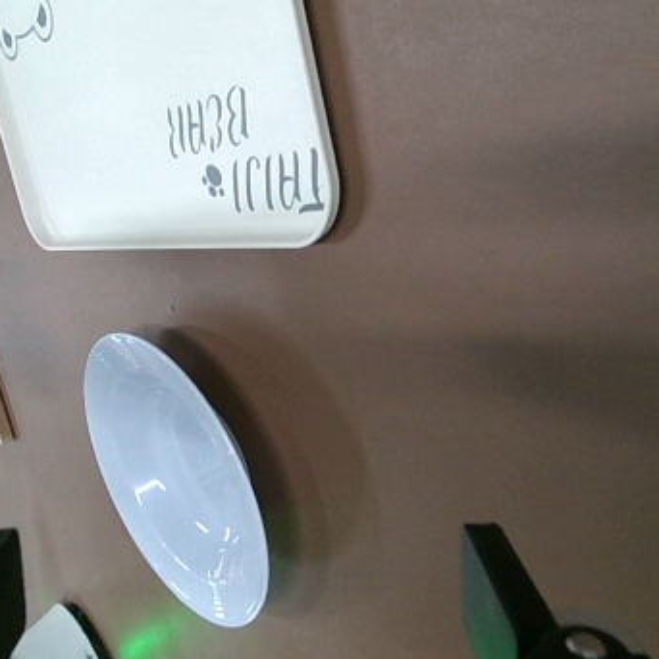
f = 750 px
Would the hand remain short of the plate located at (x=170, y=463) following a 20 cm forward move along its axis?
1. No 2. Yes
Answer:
2
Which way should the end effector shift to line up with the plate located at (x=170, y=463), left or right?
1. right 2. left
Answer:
2
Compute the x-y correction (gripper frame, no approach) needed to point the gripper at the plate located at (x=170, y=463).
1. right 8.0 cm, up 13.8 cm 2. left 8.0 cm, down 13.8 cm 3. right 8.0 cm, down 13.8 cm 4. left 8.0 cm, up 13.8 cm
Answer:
2
